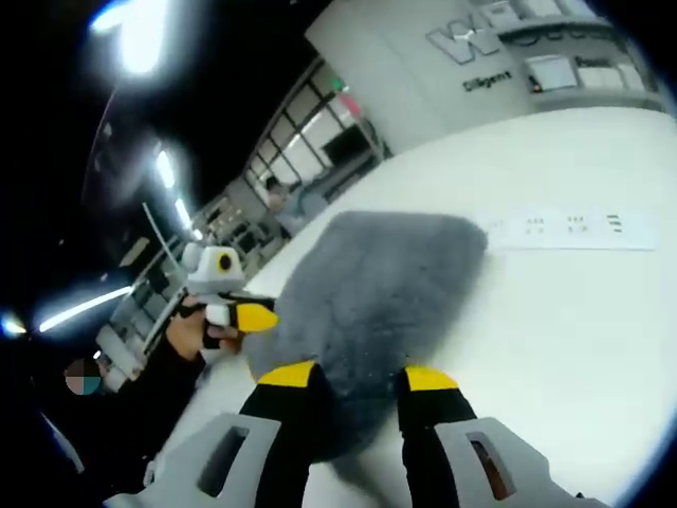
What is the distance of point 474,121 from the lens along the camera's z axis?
1.690 m

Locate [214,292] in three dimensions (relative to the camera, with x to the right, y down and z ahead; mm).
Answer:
(-187, 38, 258)

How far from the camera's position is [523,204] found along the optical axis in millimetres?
184

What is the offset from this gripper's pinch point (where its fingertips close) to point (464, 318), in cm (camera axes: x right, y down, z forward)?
(6.6, -1.8, 1.3)

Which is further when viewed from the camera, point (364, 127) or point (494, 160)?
point (364, 127)

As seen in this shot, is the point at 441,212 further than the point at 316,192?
No

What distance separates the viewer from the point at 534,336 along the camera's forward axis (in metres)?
0.096

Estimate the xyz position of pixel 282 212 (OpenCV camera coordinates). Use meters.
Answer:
(-0.837, -0.617, 2.516)

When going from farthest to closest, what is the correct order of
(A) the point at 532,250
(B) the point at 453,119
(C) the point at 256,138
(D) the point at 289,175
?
(D) the point at 289,175 → (C) the point at 256,138 → (B) the point at 453,119 → (A) the point at 532,250

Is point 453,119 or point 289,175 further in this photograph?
point 289,175

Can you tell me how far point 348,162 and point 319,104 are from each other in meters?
1.915

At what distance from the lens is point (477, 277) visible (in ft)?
0.514

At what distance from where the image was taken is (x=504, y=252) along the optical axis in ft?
0.525

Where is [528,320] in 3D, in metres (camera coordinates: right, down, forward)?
(0.109, 0.035, 0.106)

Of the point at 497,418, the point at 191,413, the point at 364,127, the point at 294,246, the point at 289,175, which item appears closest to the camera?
the point at 497,418

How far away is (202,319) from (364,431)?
265mm

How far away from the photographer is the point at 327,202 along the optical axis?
2.126m

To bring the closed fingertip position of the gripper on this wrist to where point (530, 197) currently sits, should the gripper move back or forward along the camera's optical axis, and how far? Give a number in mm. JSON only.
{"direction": "forward", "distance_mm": 56}

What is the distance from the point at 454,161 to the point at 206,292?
51.4 centimetres

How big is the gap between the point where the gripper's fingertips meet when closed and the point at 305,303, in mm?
74

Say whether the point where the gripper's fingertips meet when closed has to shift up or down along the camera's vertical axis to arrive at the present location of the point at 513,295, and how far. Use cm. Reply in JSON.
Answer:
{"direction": "up", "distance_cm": 3.4}

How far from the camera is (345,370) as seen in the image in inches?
4.51

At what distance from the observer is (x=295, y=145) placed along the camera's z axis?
4129mm

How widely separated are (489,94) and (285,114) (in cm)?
375.6

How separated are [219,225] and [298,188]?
323.2cm

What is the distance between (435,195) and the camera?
0.331 meters

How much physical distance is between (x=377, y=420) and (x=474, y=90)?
2503mm
